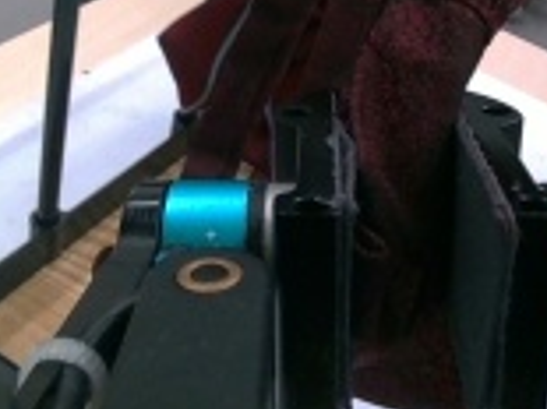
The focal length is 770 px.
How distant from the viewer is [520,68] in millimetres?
557

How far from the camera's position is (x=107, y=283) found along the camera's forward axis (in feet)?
0.260

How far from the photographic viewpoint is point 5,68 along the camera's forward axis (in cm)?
44.1

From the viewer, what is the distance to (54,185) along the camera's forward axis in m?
0.287

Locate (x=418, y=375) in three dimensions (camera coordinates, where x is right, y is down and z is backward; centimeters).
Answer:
(1.9, 2.1, -9.9)

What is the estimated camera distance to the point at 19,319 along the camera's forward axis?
0.294m

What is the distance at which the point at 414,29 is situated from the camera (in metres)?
0.081

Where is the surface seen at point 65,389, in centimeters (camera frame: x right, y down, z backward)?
(-1.6, 1.5, -6.4)

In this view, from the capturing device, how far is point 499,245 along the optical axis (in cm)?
7.5

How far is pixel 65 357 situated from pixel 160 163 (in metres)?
0.294

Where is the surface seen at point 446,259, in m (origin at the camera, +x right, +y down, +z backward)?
(0.021, 0.006, -0.093)

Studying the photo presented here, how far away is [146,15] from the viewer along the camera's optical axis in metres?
0.503

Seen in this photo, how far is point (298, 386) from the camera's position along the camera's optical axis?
87mm
